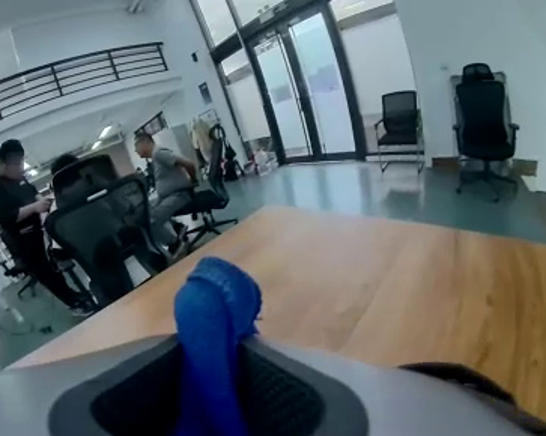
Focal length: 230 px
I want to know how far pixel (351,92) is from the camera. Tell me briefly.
I'd estimate 3.3 m.

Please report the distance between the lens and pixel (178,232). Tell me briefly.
That's 2.4 m.

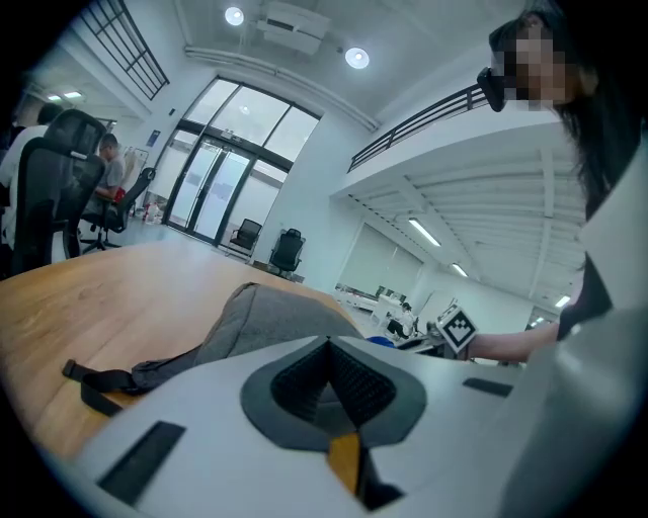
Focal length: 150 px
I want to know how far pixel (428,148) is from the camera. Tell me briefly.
I'd estimate 1.2 m.

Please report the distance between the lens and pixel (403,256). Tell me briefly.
That's 5.0 m.

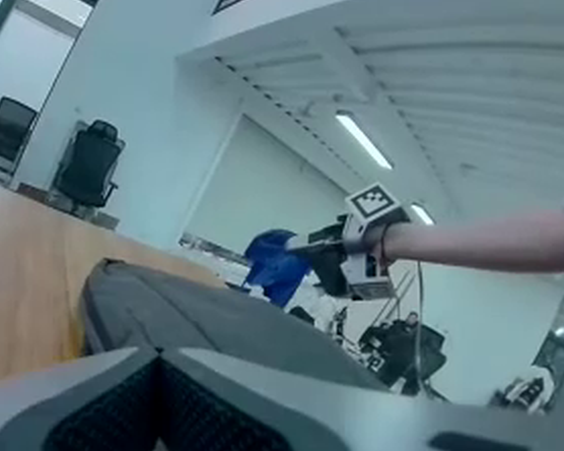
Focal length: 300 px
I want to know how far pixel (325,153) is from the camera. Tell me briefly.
I'd estimate 5.5 m.

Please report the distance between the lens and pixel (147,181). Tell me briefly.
That's 3.6 m.

